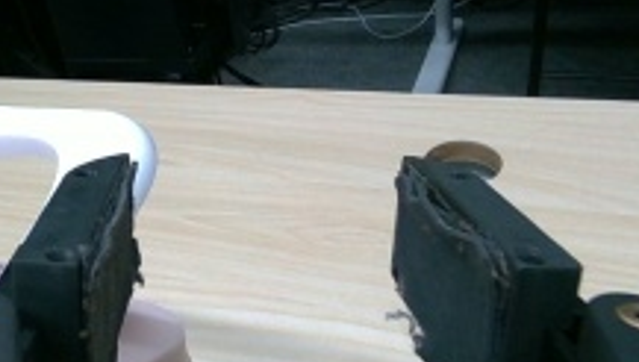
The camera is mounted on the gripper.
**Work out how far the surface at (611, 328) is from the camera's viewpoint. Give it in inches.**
About 2.8 inches.

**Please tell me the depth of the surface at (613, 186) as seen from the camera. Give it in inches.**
About 16.5 inches.

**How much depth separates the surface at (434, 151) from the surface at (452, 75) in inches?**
About 48.1 inches.

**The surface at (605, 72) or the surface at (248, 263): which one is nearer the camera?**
The surface at (248, 263).

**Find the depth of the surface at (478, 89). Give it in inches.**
About 64.0 inches.

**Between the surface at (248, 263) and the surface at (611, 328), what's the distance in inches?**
About 13.2 inches.

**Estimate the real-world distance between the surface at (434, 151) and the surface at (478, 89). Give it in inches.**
About 47.9 inches.

